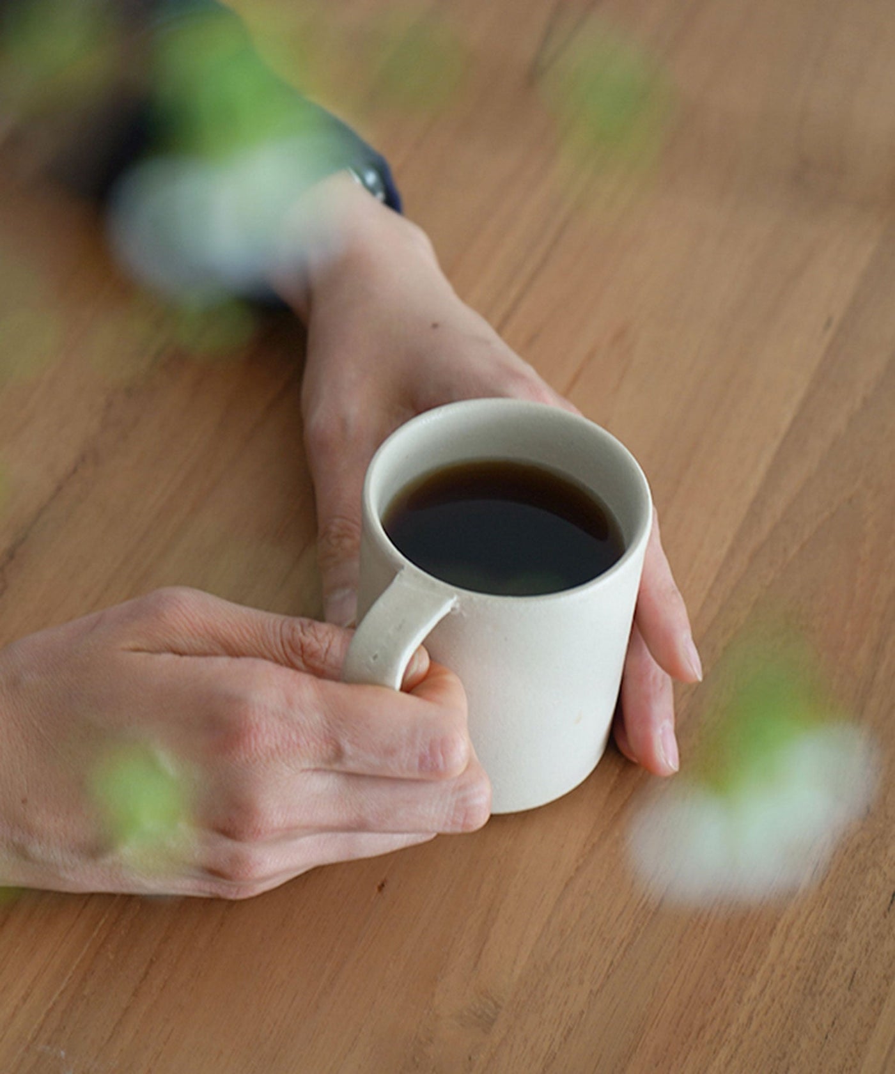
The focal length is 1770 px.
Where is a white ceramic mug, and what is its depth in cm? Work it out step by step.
Position in the image: (497, 635)
Opposite edges: (478, 399), (539, 802)
Span in the image = √((539 − 478)² + (802 − 399)²) = 408 px
Physical span ≈ 11.5 cm
Depth = focal length × physical span ÷ span in the image = 1770 × 11.5 ÷ 408 = 49.9 cm
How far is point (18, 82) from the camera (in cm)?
77.8
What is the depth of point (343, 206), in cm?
69.8
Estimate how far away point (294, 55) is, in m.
0.803
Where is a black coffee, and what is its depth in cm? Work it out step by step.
Position in the image: (503, 530)
Opposite edges: (385, 514), (623, 544)
Span in the image = √((623 − 385)² + (544 − 514)²) = 240 px
Physical span ≈ 7.3 cm
Depth = focal length × physical span ÷ span in the image = 1770 × 7.3 ÷ 240 = 53.8 cm
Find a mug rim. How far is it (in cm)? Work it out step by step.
Position in the image: (500, 405)
Opposite edges: (364, 476), (650, 521)
Span in the image = √((650 − 364)² + (521 − 476)²) = 290 px
Physical span ≈ 8.1 cm
Depth = focal length × physical span ÷ span in the image = 1770 × 8.1 ÷ 290 = 49.4 cm
